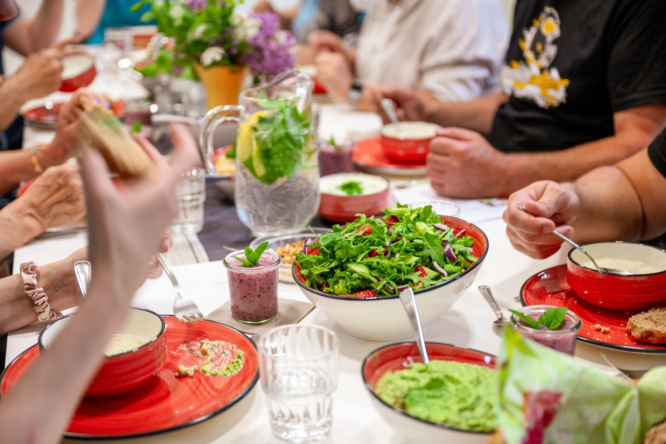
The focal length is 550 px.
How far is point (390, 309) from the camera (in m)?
0.864
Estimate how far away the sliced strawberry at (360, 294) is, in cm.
85.8
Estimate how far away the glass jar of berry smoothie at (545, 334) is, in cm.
73.0
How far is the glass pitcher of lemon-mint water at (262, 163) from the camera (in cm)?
128.9
